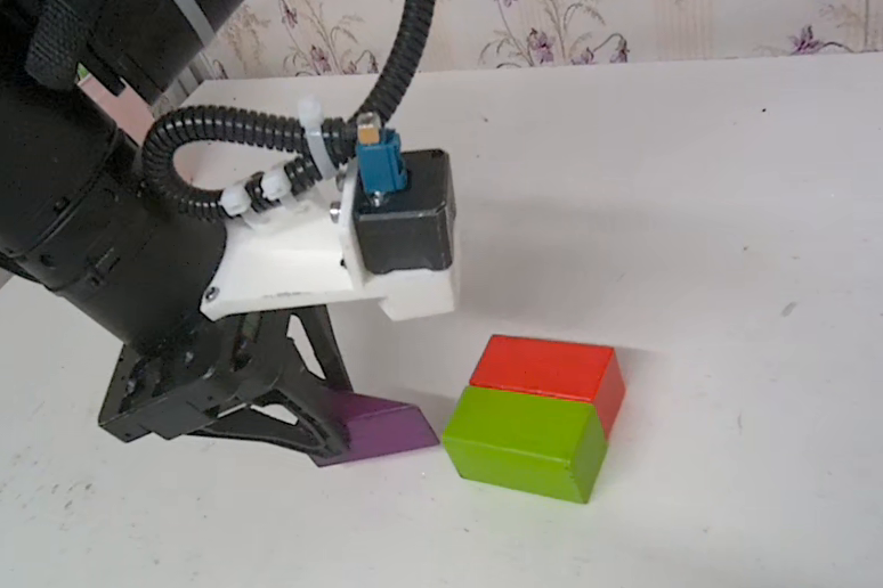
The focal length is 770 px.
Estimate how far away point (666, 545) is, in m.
0.295
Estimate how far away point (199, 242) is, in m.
0.274
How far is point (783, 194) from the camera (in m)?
0.384
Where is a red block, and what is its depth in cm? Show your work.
Position in the image: (573, 372)
Edge pixels: (487, 346), (623, 396)
Span in the image = √((623 − 487)² + (396 − 346)²) = 145 px
True span ≈ 6.3 cm
Distance = focal length × true span ÷ span in the image = 770 × 6.3 ÷ 145 = 33.5 cm
